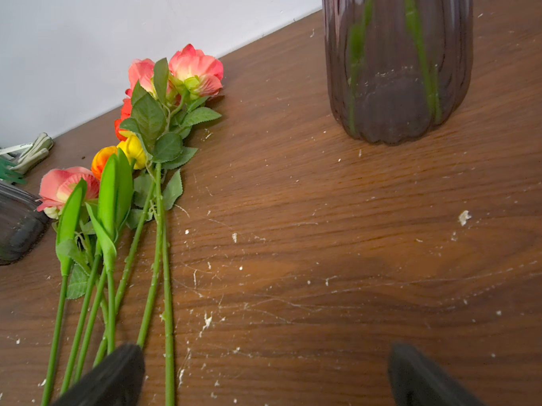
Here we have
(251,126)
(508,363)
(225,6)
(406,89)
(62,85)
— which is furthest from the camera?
(62,85)

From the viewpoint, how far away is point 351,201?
0.703 feet

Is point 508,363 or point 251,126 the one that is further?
point 251,126

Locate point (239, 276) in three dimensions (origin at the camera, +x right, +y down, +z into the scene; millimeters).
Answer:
(-25, 55, 213)

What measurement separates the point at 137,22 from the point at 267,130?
0.342 meters

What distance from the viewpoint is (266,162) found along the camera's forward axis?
277 mm

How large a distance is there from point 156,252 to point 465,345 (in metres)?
0.239

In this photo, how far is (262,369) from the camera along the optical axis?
0.557ft

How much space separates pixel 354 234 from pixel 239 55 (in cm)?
37.5

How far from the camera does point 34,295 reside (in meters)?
0.305

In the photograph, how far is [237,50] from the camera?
463 mm

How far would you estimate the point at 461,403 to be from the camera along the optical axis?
0.068m

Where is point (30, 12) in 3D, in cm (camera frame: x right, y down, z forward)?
(-41.6, -30.6, 43.1)

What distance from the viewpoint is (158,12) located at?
43.7 centimetres

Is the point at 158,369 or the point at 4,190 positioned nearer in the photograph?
the point at 158,369

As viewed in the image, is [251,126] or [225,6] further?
[225,6]

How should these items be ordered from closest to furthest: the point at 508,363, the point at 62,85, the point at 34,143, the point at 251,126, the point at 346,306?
the point at 508,363 < the point at 346,306 < the point at 251,126 < the point at 62,85 < the point at 34,143

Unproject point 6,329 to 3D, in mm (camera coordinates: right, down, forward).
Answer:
(-314, 141, 289)

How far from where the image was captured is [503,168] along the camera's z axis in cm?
18.6

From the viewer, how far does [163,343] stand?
20.5cm

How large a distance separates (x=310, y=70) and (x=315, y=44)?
5.5 cm

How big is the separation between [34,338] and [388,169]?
383mm

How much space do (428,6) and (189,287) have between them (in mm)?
246
